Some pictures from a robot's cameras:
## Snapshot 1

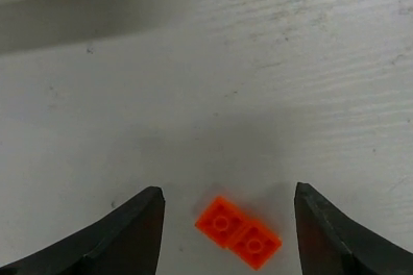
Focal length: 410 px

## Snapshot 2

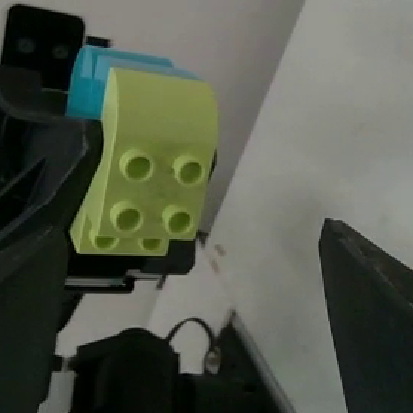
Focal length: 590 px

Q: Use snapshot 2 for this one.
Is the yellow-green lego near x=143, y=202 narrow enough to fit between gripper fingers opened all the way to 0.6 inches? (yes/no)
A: No.
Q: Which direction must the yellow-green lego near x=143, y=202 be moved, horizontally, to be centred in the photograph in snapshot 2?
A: right
